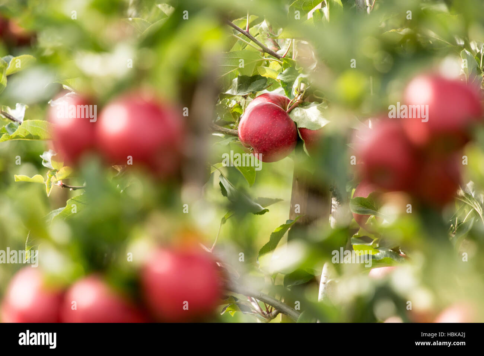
**Question:** How wide must the gripper open to fit around the ripe apple at (142, 133)?
**Answer:** ~6.6 centimeters

**Question:** What's the distance to the ripe apple at (142, 133) from the camera position?
**Answer:** ~50.6 centimeters

